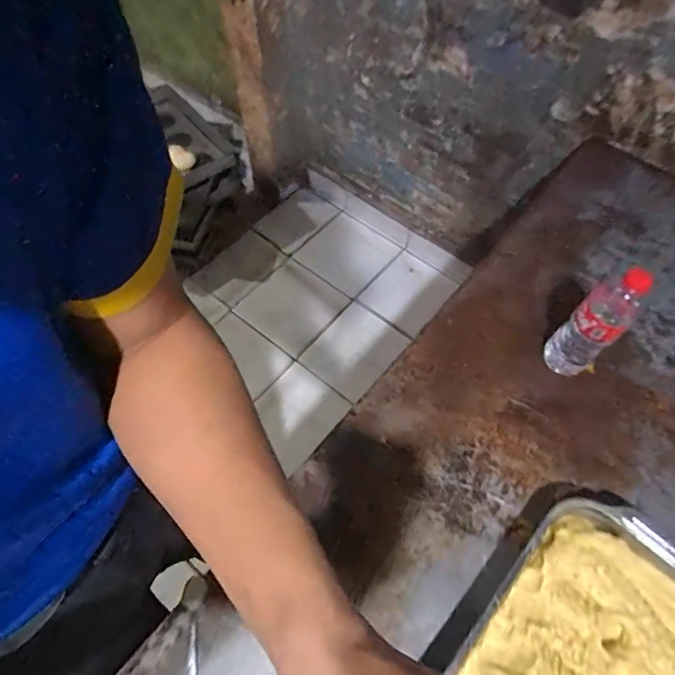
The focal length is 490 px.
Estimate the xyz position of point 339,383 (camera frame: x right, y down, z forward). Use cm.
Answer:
(0.9, 15.0, 164.4)

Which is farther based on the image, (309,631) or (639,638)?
(639,638)

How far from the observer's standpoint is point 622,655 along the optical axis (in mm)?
561

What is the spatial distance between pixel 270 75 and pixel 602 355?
4.466 feet

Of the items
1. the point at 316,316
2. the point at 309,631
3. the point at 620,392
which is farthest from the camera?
the point at 316,316

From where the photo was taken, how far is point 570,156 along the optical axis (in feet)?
4.127

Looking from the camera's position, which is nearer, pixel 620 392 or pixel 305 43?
pixel 620 392

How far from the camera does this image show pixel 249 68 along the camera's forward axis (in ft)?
5.290

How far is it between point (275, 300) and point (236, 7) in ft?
3.138

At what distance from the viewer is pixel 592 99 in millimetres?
1076

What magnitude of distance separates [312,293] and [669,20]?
128.2cm

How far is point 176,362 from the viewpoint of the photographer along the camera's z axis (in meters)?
0.322

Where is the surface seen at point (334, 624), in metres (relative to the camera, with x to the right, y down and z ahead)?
(-0.001, 0.131, 0.234)

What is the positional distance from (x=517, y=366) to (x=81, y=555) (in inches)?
24.72

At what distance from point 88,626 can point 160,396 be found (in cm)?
42.0

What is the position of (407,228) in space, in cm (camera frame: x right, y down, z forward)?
(26.9, -42.0, 185.0)

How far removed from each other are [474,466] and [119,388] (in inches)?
20.70

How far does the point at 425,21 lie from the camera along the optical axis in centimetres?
120.0

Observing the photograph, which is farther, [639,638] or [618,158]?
[618,158]

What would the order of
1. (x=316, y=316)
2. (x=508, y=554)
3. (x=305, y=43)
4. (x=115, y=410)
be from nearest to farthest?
(x=115, y=410)
(x=508, y=554)
(x=305, y=43)
(x=316, y=316)

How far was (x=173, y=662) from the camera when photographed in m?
0.589

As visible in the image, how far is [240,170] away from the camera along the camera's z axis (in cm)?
206.1

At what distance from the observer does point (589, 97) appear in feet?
3.546
